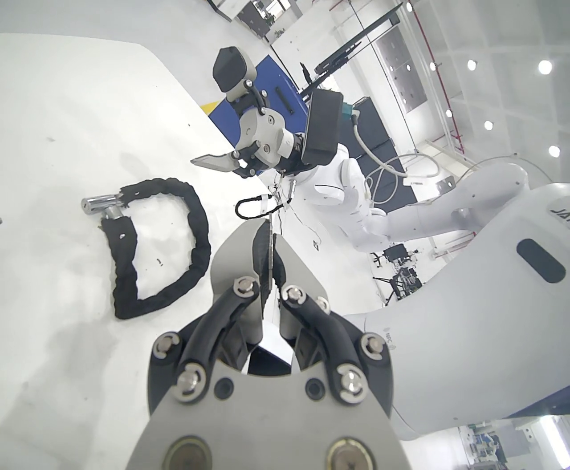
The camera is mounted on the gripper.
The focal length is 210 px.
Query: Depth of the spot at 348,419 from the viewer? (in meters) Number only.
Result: 0.052
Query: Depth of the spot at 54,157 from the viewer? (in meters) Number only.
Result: 0.247
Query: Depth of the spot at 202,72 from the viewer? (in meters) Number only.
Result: 2.429
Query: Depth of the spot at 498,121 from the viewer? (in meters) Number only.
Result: 3.938
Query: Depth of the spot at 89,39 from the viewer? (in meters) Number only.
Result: 0.374
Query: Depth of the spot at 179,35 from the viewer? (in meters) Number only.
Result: 2.357
